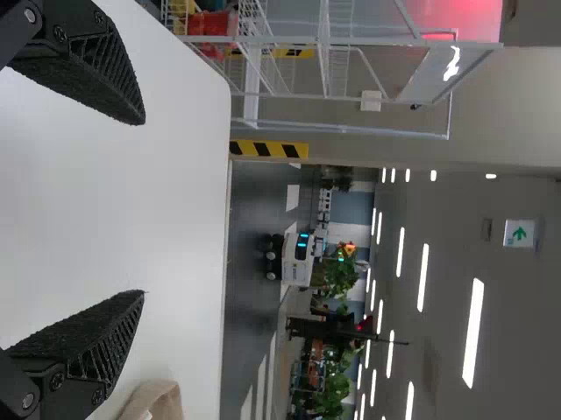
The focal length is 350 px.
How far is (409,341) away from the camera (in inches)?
256.60

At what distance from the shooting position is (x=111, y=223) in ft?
1.078

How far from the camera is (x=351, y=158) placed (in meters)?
2.150

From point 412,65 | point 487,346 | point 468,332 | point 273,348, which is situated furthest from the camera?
point 273,348

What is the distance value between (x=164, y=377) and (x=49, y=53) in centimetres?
45.7

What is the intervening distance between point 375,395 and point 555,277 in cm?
636.8

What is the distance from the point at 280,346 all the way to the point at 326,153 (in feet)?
18.898

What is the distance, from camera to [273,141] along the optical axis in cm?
222.9

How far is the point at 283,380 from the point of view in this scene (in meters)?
7.364

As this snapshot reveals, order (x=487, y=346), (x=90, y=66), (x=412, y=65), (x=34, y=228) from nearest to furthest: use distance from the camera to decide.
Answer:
(x=90, y=66), (x=34, y=228), (x=412, y=65), (x=487, y=346)

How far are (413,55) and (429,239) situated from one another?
4.622 meters

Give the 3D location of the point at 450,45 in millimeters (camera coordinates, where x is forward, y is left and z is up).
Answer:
(1020, -512, 485)

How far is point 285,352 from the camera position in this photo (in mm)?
7470

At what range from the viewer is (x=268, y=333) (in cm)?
585.3

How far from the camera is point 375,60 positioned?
209.2 centimetres

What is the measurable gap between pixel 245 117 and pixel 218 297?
1438 mm

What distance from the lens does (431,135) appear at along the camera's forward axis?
184.1 cm

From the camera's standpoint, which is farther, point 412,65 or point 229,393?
point 229,393

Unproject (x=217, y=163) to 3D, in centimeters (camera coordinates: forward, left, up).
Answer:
(59.6, 10.7, 7.5)

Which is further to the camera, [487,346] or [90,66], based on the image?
[487,346]

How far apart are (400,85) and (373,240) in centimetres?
908.1

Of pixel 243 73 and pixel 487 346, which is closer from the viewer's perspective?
pixel 243 73

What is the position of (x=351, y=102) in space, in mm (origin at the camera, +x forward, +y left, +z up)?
(2131, -446, 646)
